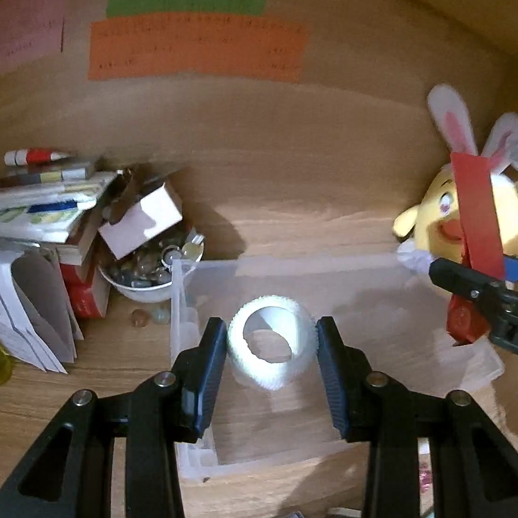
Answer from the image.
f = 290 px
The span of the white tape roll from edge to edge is 36 mm.
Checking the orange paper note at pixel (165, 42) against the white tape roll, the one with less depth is the white tape roll.
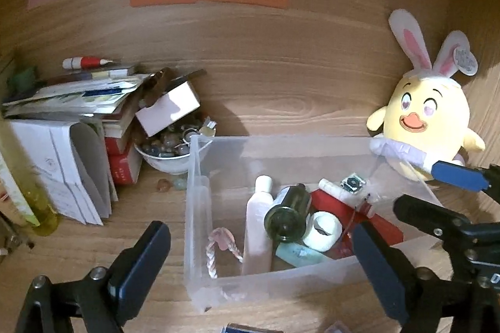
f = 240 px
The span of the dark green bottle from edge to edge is 36 mm.
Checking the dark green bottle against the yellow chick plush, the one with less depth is the dark green bottle.
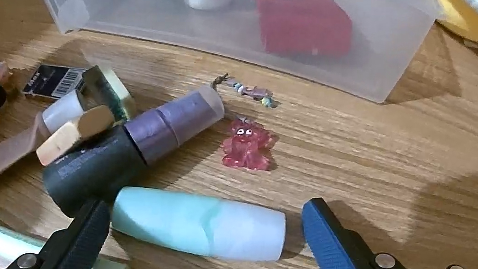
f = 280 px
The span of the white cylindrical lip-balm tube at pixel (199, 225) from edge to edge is 24 mm.
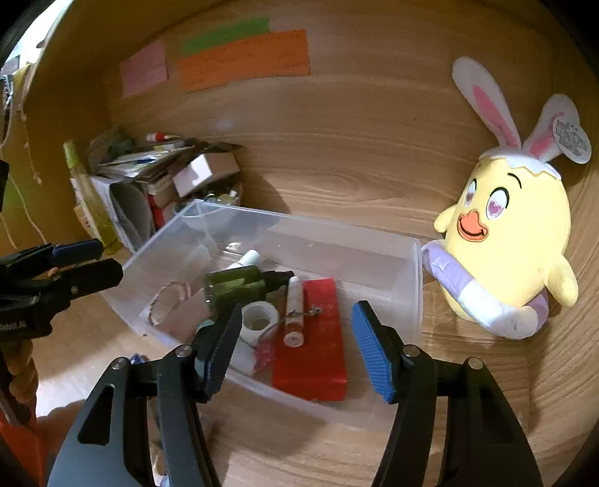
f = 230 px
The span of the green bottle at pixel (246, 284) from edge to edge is 34 mm.
